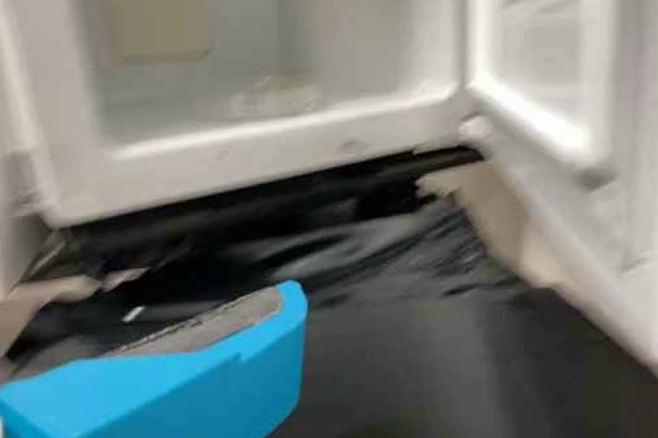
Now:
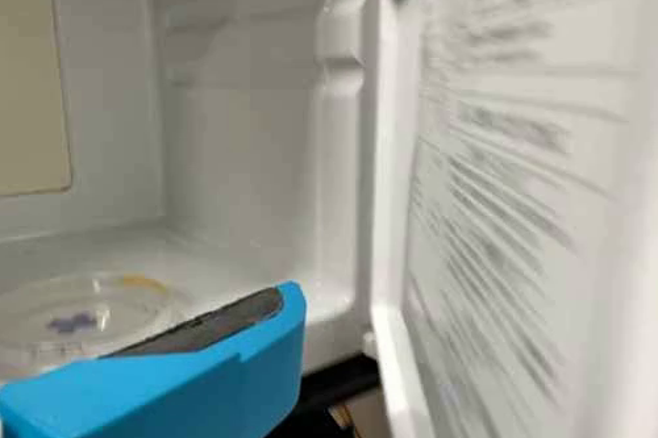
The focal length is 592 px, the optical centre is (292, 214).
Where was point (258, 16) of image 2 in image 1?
out of view
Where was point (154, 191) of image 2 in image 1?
[271, 44]
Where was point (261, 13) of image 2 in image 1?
out of view
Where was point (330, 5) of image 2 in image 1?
out of view
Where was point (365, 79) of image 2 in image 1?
out of view
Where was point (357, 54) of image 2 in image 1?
out of view
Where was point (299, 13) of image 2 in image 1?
out of view
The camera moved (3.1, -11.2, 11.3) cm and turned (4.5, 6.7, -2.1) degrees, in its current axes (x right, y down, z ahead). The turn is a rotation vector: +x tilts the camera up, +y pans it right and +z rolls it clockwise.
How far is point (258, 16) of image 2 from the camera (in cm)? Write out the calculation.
Match in image 1: out of view, so can't triangulate
Depth by eye ≈ 37.9 cm
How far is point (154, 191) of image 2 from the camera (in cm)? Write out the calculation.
Match in image 1: (271, 44)
Lens distortion: small
Corrected for the turn = (271, 44) rotated by (-4.5, -6.7, 2.1) degrees = (208, 90)
Disparity in y = 90 - 191 = -101 px
Pixels from centre = 90 - 214 = -124 px
Depth = (focal length · move down - pixels from centre · move ahead) / disparity = (592 · (-11.2) - (-124) · 11.3) / (-101) = (-6630.4 - (-1401.2)) / (-101) = -5229.2 / (-101) = 51.8 cm
